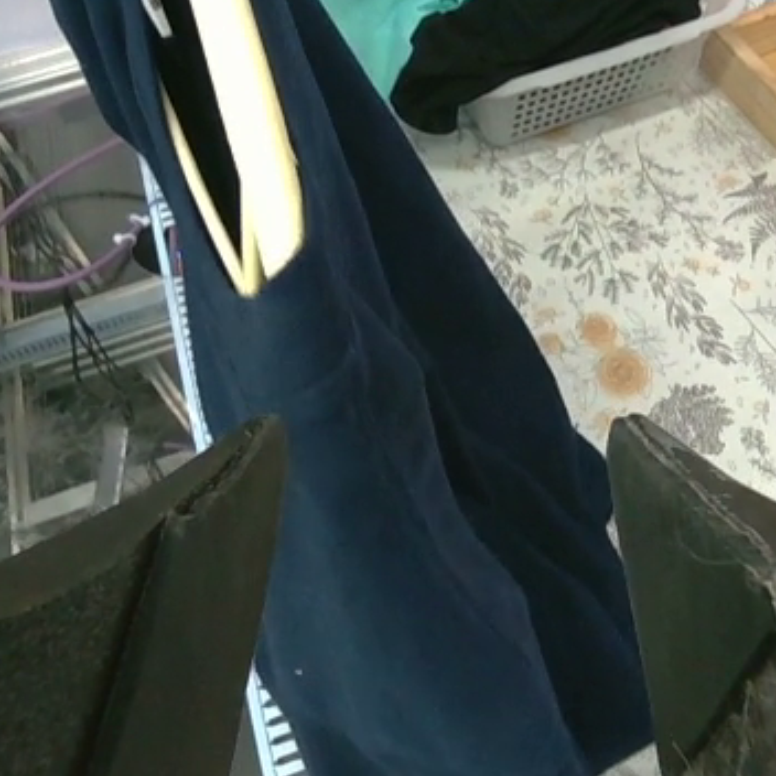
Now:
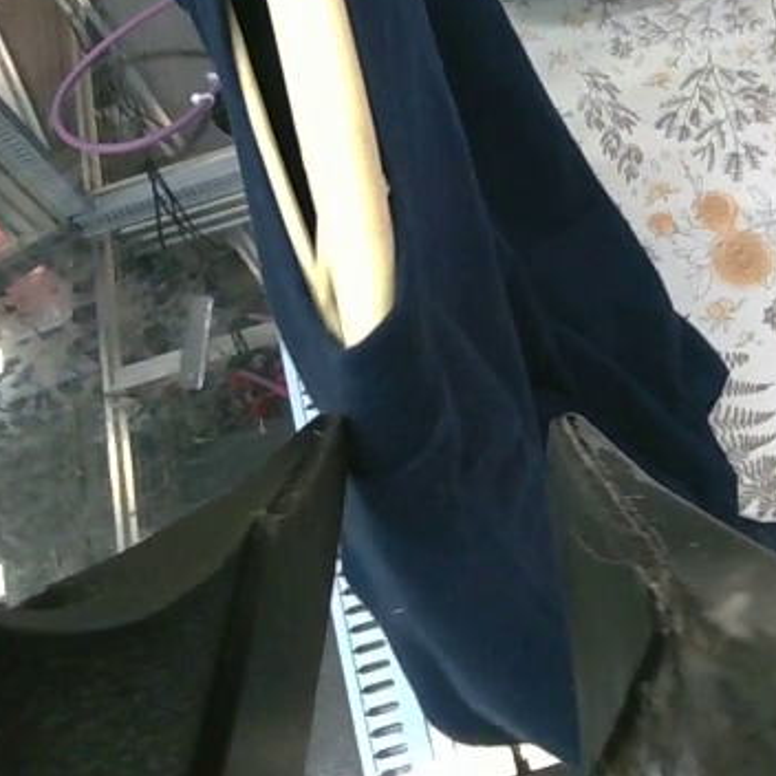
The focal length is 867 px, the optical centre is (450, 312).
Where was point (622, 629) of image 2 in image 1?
on the gripper
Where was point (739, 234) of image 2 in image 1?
[618, 351]
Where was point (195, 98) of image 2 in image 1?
[116, 238]
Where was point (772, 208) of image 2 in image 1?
[646, 326]
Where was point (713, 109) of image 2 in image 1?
[591, 240]
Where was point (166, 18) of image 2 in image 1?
[92, 166]
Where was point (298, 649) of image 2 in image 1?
on the gripper
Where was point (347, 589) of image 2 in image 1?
[267, 702]
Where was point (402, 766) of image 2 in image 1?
out of view
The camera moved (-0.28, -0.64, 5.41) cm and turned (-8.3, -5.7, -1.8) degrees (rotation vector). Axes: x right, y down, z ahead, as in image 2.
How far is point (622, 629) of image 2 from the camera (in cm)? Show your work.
In image 1: it moves with the camera, so can't triangulate
Depth by eye ≈ 8.0 cm
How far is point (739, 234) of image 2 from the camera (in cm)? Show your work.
In image 1: (618, 351)
Lens distortion: small
With the camera's turn undone = (618, 351) rotated by (8.3, 5.7, 1.8) degrees = (711, 231)
Shift in x = 711 - 739 = -28 px
Pixels from centre = 711 - 450 = 261 px
Depth = (focal length * move right - pixels from centre * move ahead) / shift = (867 * (-0.28) - 261 * 5.41) / (-28) = (-242.76 - 1412.01) / (-28) = -1654.77 / (-28) = 59.1 cm
